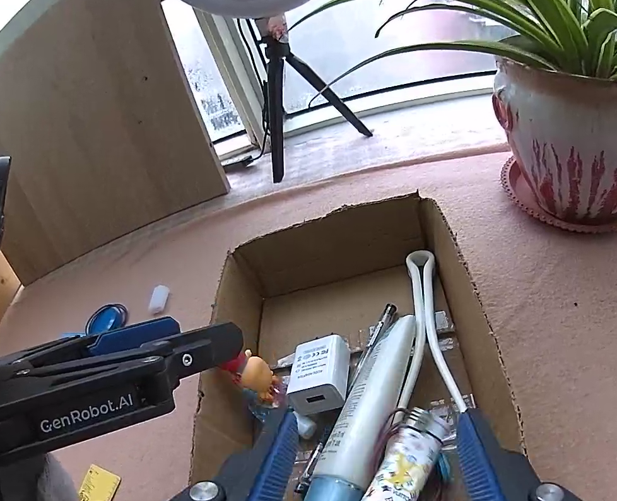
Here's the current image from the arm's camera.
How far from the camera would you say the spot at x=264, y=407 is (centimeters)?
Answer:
24.7
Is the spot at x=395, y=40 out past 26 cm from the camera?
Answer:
Yes.
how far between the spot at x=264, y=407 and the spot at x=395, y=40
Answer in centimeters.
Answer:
54.8
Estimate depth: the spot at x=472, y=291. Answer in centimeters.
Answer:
20.6
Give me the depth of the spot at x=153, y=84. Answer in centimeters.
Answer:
47.5
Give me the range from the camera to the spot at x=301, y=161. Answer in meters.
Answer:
0.544
